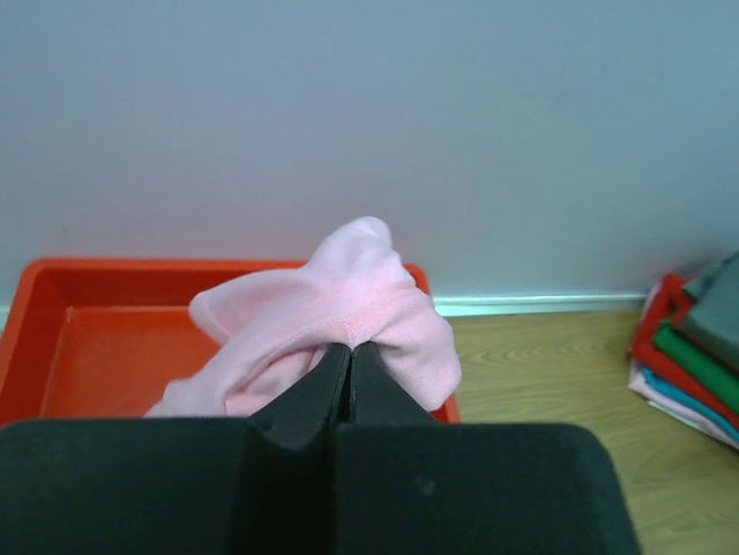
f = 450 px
Q: Guess how far the red tray at (x=103, y=341) is from the lens. I need it in centimeters. No need to be exact.
A: 51 cm
Q: I want to know how far pixel (x=82, y=207) is from the pink t-shirt at (x=348, y=302). I need it in centimeters. No need to be exact.
A: 39 cm
Q: Can you tell how far pixel (x=265, y=268) is from the camera in centimeters? No need to be exact.
A: 52 cm
Q: what is distance of the pink t-shirt at (x=348, y=302) to the camera
I need it in centimeters. No need to be exact.
A: 14 cm
Q: I'd like the distance from the camera to pixel (x=580, y=89). I need it in centimeters. No need to be exact.
A: 39 cm
Q: Distance from pixel (x=91, y=154) to the red tray at (x=103, y=341) in centimeters? No need to be exact.
A: 23 cm
Q: Pixel (x=82, y=207) or pixel (x=694, y=489), which one's closer?
A: Pixel (x=82, y=207)
